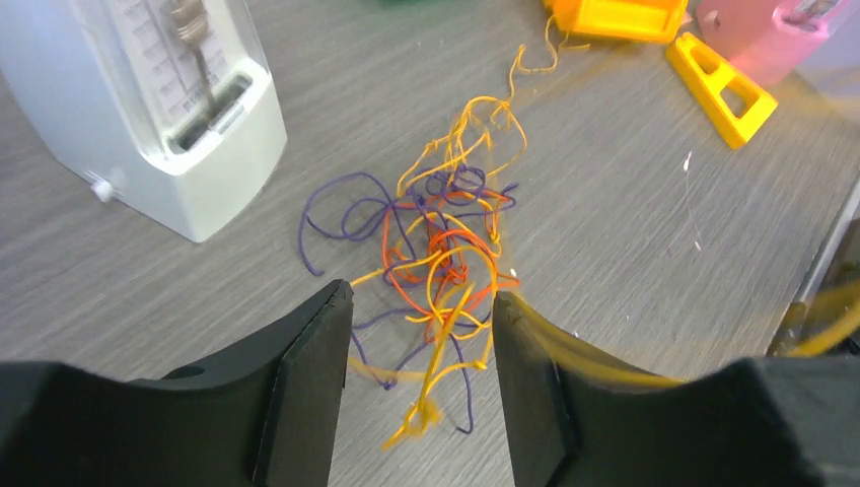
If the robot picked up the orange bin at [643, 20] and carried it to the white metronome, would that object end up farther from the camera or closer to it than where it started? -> closer
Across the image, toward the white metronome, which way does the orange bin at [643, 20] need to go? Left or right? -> left
